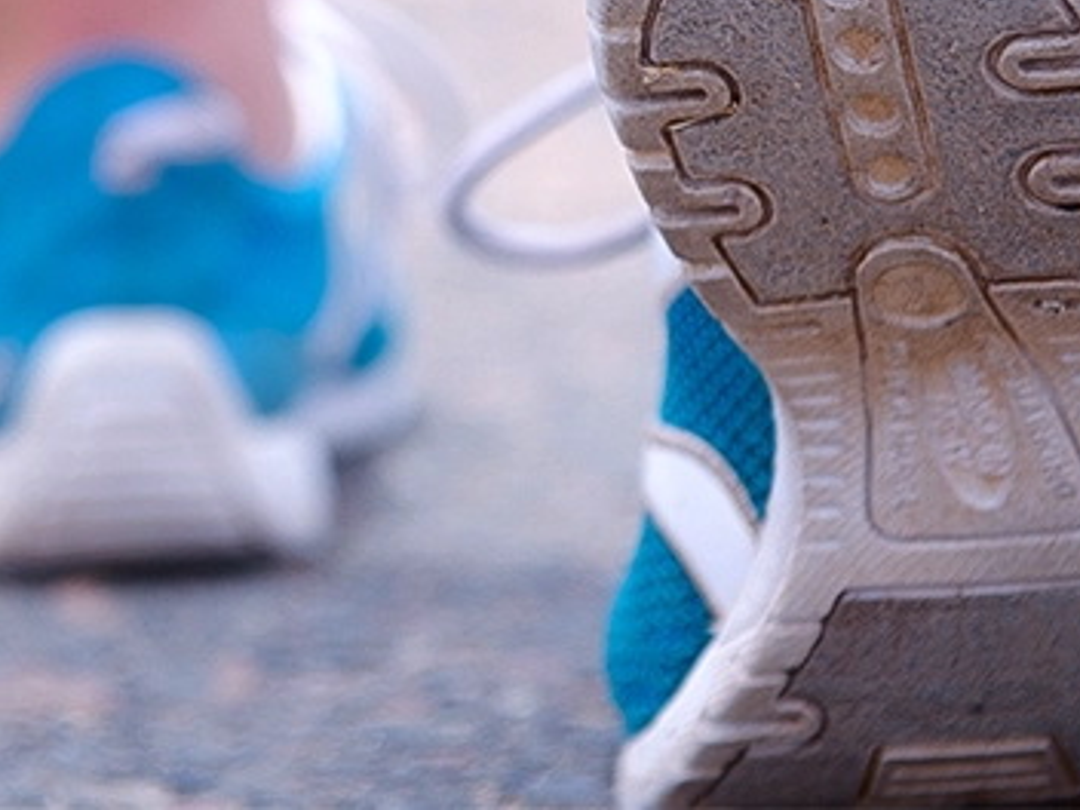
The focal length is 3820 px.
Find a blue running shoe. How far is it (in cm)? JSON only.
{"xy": [173, 317], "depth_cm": 73.3}
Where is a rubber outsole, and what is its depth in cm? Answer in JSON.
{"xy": [158, 452], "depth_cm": 72.3}
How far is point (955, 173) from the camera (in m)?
0.510
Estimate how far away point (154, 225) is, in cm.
73.6
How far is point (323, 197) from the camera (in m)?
0.764
